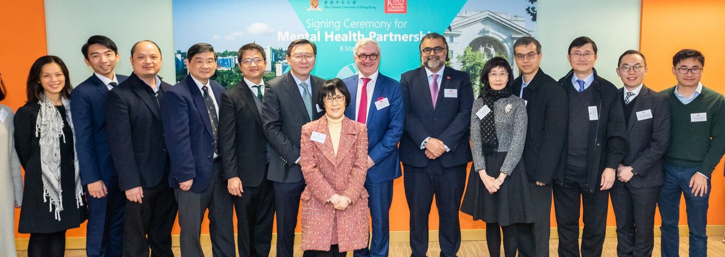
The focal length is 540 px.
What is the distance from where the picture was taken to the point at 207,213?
5.10 meters

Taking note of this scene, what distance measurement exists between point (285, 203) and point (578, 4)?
3034mm

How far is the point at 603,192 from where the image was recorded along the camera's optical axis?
3.59m

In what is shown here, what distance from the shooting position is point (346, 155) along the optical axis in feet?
11.0

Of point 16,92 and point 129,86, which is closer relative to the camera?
point 129,86

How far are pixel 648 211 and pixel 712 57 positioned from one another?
203cm

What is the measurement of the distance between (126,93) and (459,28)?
2.66 meters

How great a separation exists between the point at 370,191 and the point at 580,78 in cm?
159

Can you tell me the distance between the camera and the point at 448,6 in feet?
15.2

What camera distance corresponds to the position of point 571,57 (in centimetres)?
350

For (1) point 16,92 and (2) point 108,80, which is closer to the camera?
(2) point 108,80

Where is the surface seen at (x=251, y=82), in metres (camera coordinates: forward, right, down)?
(3.74, -0.75, -0.31)

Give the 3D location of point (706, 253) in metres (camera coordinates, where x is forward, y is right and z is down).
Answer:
(3.48, 2.27, 0.83)

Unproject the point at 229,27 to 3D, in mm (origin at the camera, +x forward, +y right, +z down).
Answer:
(4625, -1111, -847)

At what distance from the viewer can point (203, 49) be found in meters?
3.62

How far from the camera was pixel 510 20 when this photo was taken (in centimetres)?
464

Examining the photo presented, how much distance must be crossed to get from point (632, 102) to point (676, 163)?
52 centimetres

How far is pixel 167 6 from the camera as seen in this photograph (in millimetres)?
4641

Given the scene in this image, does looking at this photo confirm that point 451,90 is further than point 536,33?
No

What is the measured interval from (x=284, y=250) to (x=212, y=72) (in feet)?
4.28

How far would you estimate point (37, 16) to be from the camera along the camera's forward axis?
15.2 ft
